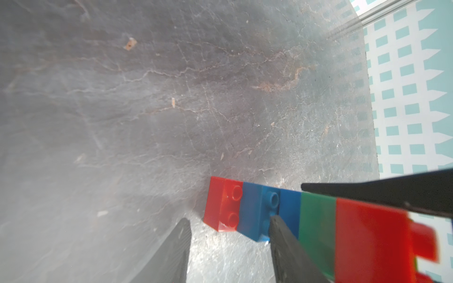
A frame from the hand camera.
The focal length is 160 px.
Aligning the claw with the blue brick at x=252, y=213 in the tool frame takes 16 millimeters to the right and 1 millimeter up.
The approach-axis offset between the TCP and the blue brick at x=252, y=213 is 8 millimeters.
